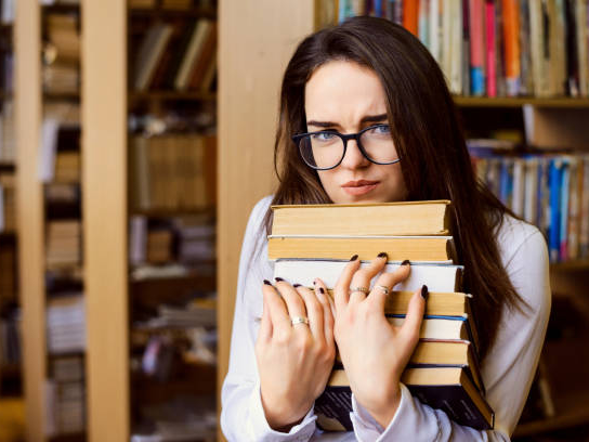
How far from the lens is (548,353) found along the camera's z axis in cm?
242

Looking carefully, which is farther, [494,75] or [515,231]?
[494,75]

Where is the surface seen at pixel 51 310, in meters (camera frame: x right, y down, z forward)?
(-1.13, 0.42, 3.30)

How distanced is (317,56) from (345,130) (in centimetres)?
15

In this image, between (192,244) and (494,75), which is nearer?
(494,75)

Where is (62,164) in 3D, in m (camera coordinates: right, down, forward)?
(-1.07, -0.26, 3.28)

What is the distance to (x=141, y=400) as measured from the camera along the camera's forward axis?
2866mm

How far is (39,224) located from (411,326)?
8.69ft

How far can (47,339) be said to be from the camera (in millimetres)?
3249

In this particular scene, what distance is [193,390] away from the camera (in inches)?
116

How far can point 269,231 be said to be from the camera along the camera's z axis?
50.1 inches

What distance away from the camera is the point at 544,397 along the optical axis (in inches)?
84.1

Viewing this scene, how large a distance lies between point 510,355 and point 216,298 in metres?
2.03

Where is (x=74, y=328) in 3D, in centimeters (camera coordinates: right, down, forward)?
(-103, 51, 332)

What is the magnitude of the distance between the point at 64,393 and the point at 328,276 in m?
2.64

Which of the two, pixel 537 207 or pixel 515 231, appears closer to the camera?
pixel 515 231

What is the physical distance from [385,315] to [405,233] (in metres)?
0.12

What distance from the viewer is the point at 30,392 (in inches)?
134

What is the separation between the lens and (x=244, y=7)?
167 centimetres

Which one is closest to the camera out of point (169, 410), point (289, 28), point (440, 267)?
point (440, 267)

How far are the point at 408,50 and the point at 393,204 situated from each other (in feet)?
0.94

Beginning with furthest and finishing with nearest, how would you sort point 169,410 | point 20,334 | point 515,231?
1. point 20,334
2. point 169,410
3. point 515,231

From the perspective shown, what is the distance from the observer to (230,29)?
5.62 ft
